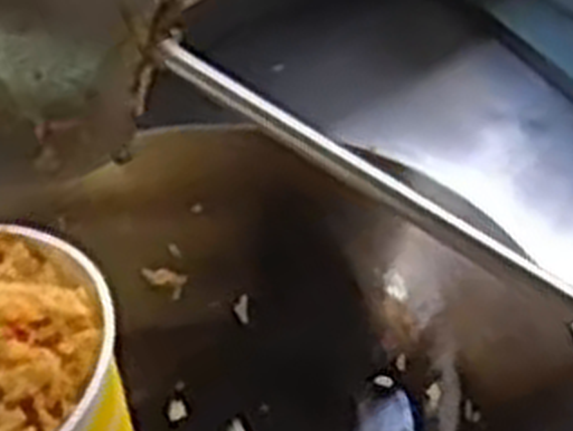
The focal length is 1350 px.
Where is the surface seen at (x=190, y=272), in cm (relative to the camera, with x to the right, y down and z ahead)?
(-4.6, 2.8, 68.7)

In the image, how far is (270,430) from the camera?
666 mm

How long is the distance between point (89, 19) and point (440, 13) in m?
0.455

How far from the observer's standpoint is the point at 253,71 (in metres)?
0.850

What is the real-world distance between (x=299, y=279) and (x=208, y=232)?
51mm

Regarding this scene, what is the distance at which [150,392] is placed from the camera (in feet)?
2.230

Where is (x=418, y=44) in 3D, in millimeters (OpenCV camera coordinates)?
(84, -109, 856)

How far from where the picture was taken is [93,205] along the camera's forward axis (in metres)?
0.687

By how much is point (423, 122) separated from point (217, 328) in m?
0.204

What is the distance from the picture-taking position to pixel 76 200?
0.684m

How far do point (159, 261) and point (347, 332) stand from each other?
0.100 m

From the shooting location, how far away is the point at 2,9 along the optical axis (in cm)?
43.0

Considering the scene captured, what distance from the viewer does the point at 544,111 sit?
79.4 centimetres

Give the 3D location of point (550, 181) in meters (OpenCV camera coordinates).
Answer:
(0.149, -0.018, 0.757)

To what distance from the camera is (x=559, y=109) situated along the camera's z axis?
0.791 m

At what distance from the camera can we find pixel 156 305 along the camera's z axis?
0.686 metres

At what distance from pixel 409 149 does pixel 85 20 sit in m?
0.384
